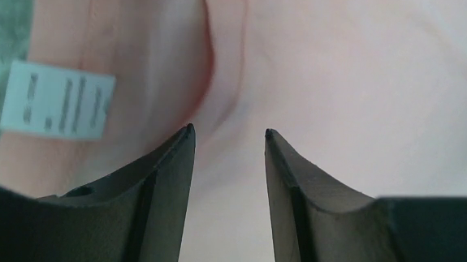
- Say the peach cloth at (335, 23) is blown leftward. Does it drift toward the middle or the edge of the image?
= the middle
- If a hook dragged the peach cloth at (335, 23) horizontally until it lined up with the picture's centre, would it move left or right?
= left
